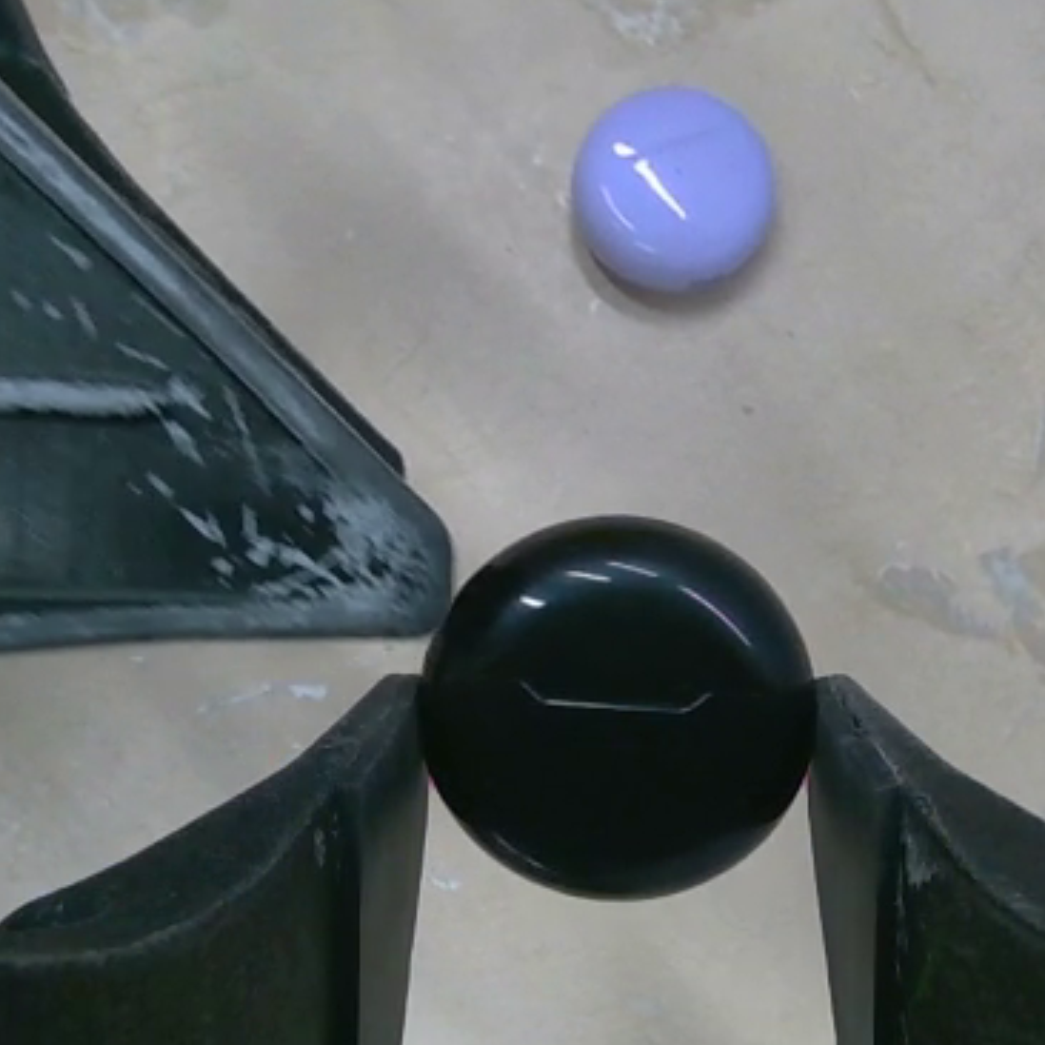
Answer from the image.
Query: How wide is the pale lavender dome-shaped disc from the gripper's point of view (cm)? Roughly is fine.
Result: 5 centimeters
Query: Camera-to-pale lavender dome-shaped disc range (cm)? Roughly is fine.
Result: 27 centimeters
